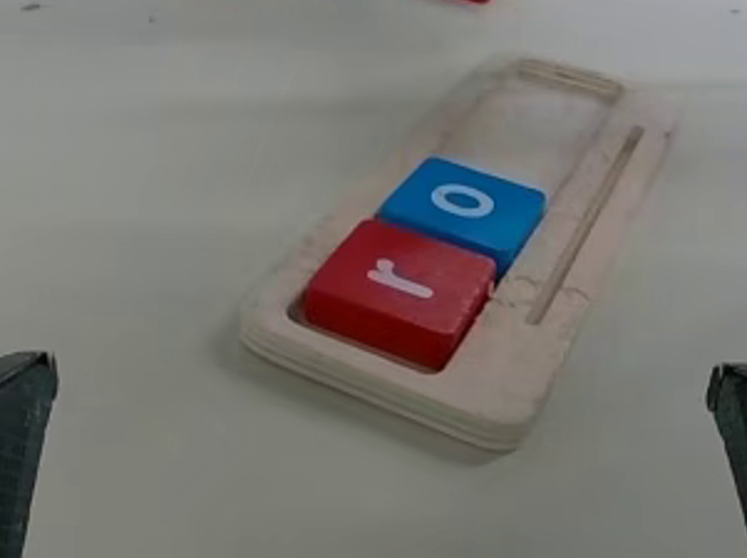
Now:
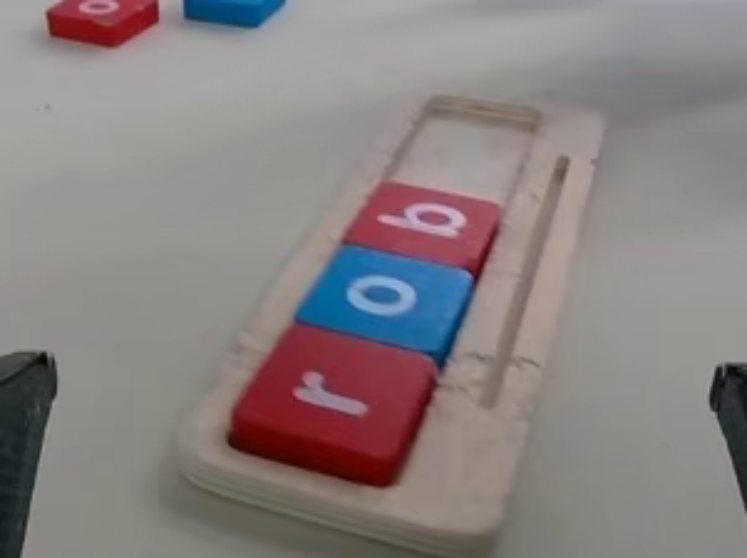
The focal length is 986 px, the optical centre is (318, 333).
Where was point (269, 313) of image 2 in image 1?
[340, 217]
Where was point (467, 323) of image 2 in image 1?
[525, 252]
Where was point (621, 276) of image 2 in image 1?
[678, 239]
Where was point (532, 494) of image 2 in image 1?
[565, 407]
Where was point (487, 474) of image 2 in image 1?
[526, 379]
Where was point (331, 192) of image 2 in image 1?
[411, 128]
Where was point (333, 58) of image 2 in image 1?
[428, 14]
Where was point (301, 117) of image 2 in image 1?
[391, 61]
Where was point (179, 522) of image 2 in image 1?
[234, 379]
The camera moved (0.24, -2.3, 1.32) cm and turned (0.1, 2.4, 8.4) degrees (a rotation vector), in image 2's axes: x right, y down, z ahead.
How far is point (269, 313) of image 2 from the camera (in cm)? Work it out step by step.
Match in image 1: (340, 217)
Lens distortion: small
Without the rotation = (340, 217) rotated by (-0.1, -2.4, -8.4) degrees = (282, 220)
Disparity in y = 220 - 313 = -93 px
Pixels from centre = 220 - 333 = -113 px
Depth = (focal length × move down - pixels from centre × move ahead) / disparity = (986 × (-2.3) - (-113) × 1.32) / (-93) = (-2267.8 - (-149.16)) / (-93) = -2118.64 / (-93) = 22.8 cm
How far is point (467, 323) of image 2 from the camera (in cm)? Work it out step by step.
Match in image 1: (525, 252)
Lens distortion: small
Without the rotation = (525, 252) rotated by (-0.1, -2.4, -8.4) degrees = (469, 228)
Disparity in y = 228 - 323 = -95 px
Pixels from centre = 228 - 333 = -105 px
Depth = (focal length × move down - pixels from centre × move ahead) / disparity = (986 × (-2.3) - (-105) × 1.32) / (-95) = (-2267.8 - (-138.6)) / (-95) = -2129.2 / (-95) = 22.4 cm
